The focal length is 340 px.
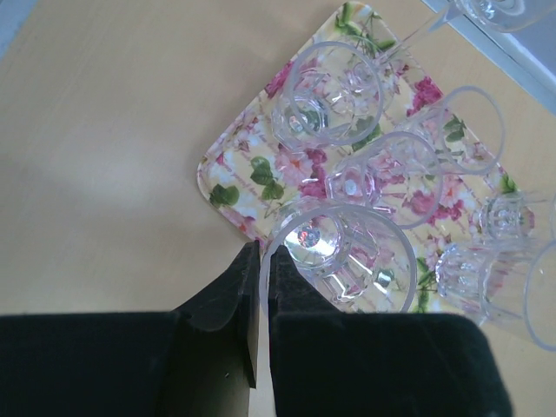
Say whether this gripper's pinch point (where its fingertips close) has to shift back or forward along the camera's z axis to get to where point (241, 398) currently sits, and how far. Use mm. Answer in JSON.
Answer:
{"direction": "back", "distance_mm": 73}

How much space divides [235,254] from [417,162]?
0.184 metres

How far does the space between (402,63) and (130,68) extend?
0.226m

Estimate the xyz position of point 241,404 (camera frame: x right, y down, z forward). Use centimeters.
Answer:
(-0.9, 4.5, 8.0)

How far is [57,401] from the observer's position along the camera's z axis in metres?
0.029

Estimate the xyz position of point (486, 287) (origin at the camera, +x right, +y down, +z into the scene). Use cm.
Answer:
(19.1, 6.8, 31.2)

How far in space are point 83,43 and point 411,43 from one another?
0.272 metres

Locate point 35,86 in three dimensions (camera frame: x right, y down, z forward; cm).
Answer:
(-15.9, -8.2, 21.8)

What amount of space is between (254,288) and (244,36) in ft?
0.751

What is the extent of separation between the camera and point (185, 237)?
24.8cm

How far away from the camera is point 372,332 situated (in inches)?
1.29

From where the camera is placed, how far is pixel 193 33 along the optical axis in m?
0.251

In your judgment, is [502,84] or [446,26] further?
[502,84]

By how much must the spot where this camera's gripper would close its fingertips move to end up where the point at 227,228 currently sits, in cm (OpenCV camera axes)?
(-3.5, -0.5, 10.9)

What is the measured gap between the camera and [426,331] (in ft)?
0.107

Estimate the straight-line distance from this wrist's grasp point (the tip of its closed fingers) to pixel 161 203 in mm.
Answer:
125

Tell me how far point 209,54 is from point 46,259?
0.183 meters

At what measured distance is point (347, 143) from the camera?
0.940ft

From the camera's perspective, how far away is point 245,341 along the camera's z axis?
0.269ft

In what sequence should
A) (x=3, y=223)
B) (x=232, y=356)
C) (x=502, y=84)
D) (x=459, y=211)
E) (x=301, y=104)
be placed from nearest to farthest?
(x=232, y=356) → (x=3, y=223) → (x=301, y=104) → (x=459, y=211) → (x=502, y=84)

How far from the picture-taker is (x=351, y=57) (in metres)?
0.288

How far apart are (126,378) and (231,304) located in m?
0.053

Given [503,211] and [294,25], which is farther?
[503,211]

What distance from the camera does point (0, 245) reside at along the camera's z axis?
0.212 metres

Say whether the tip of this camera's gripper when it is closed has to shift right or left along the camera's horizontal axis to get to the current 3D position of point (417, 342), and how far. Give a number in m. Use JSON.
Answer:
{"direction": "right", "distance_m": 0.019}

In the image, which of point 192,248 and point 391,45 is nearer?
point 192,248

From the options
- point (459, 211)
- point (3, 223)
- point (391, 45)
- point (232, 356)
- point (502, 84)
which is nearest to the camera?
point (232, 356)
